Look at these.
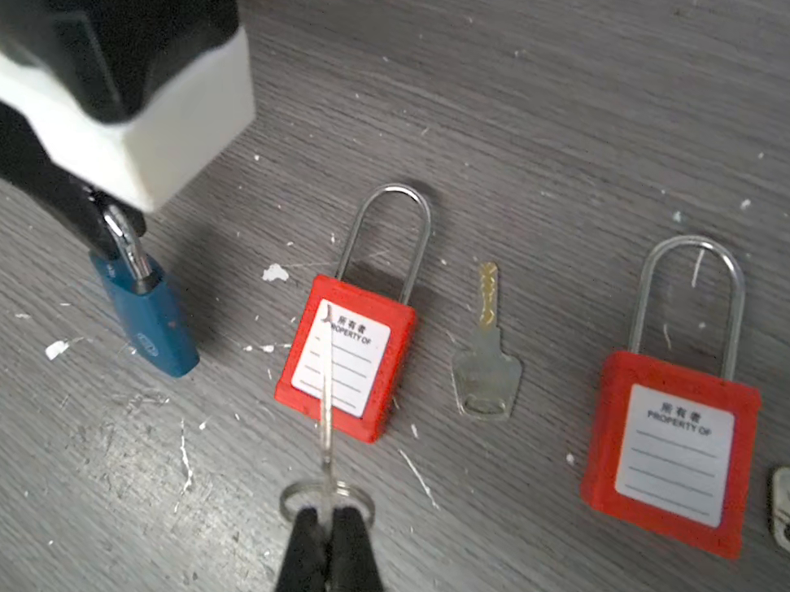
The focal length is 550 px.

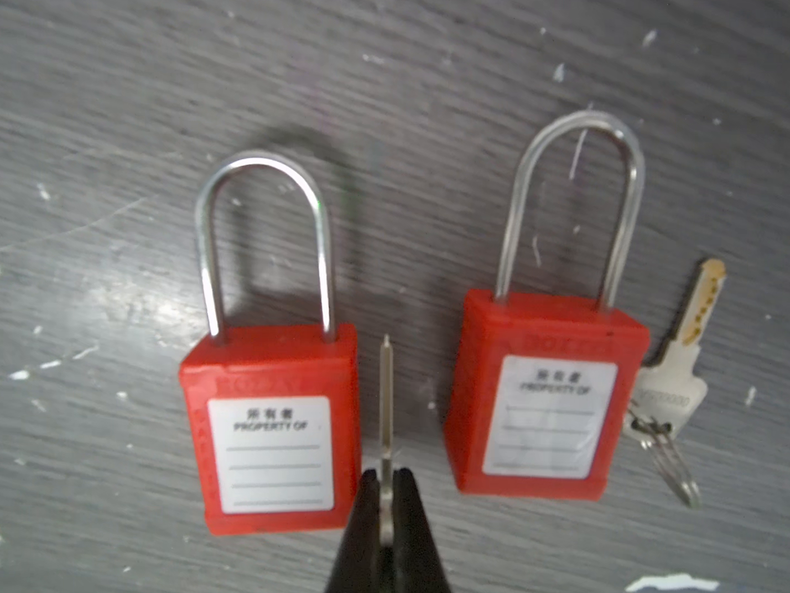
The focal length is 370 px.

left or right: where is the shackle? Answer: left
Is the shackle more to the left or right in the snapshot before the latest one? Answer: right
